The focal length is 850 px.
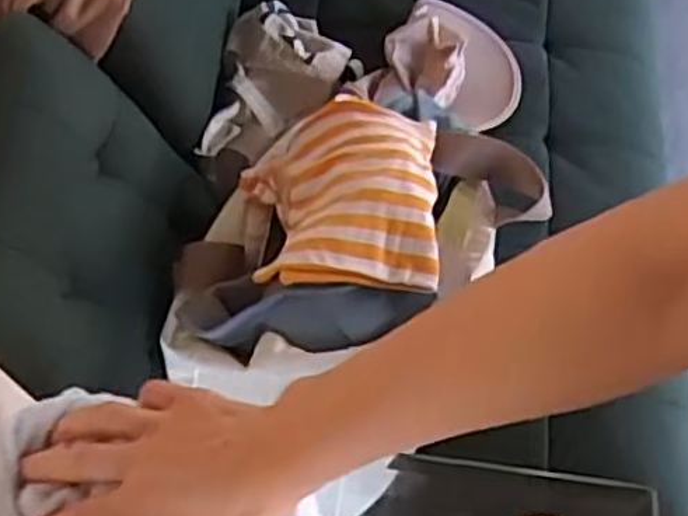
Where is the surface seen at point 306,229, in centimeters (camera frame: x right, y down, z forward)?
(-3.6, -2.8, 80.1)

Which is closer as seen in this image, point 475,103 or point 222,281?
point 222,281

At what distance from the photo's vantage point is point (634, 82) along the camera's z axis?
1.201 m

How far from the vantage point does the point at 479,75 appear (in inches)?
44.12

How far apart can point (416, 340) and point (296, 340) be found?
0.372m

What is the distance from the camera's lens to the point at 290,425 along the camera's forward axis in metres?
0.455

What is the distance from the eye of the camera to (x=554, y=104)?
112.9 centimetres

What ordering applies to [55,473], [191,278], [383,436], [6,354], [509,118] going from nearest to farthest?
[383,436]
[55,473]
[6,354]
[191,278]
[509,118]

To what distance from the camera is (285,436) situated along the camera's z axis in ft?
1.492

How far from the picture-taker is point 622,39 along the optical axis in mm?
1241

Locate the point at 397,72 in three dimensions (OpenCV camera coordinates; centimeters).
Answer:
(7.1, -24.8, 112.0)

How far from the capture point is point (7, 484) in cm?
50.3

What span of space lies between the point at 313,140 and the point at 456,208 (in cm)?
19.3

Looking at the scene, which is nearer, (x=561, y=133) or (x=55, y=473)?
(x=55, y=473)

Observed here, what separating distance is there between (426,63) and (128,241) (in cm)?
47.0

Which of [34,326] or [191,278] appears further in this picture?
[191,278]

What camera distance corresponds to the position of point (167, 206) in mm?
922

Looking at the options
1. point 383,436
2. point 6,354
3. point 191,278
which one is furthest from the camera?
point 191,278

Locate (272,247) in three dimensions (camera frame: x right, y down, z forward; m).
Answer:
(-0.078, -0.012, 0.930)

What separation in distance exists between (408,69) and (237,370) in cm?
52.3

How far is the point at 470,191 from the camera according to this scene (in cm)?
95.8

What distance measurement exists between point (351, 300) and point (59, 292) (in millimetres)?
263

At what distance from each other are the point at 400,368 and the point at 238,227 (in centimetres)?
51.7
